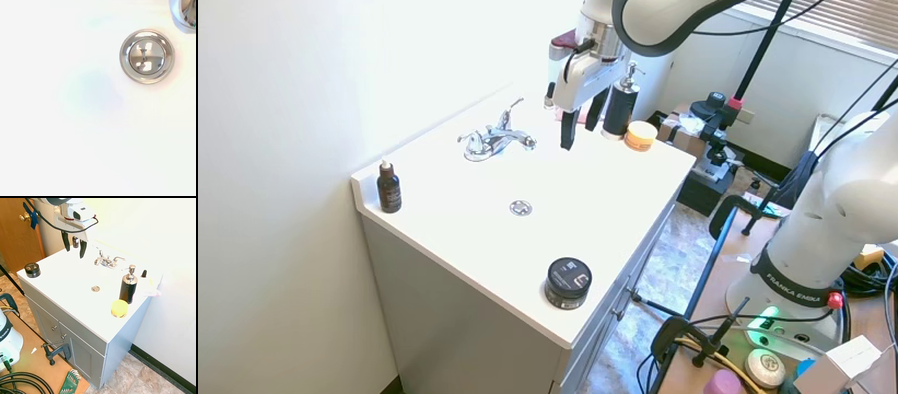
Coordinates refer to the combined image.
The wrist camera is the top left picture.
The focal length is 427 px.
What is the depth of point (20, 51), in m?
0.494
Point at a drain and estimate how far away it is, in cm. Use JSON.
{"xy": [147, 55], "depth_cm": 47.4}
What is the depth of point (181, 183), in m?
0.467
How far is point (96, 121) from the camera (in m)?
0.480
